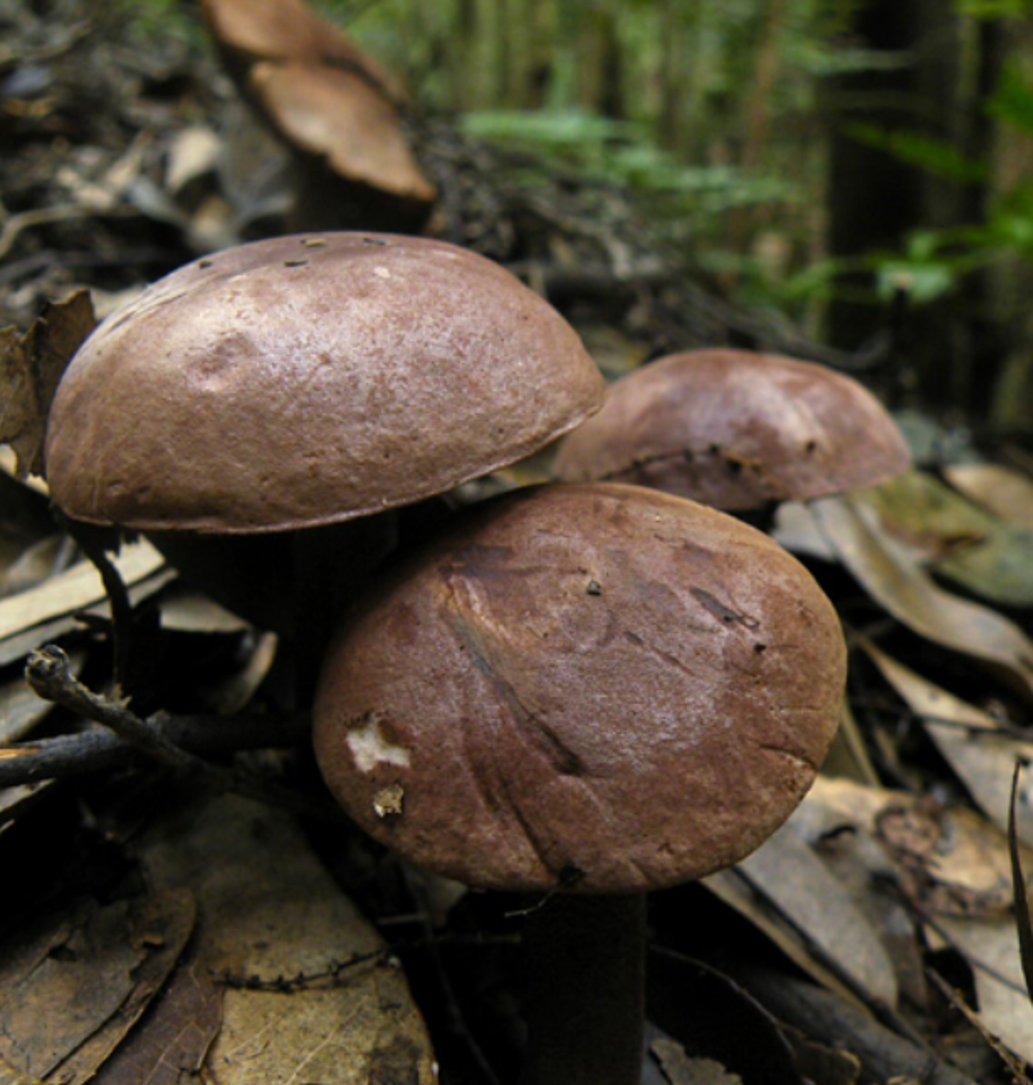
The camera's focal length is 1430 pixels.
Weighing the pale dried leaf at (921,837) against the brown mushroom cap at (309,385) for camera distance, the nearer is the brown mushroom cap.
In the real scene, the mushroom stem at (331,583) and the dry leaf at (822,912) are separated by 9.8 centimetres, point to point.
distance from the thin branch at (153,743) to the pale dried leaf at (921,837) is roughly 13.9 centimetres
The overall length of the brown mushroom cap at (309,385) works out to 7.3 centimetres.
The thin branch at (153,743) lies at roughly 20.5 centimetres from the camera.
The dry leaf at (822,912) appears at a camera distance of 23.8 centimetres.
